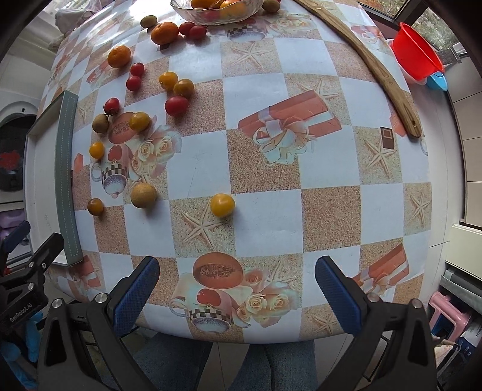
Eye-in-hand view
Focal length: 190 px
* **the yellow tomato seen at (x=223, y=204) width, estimated:** 2.3 centimetres
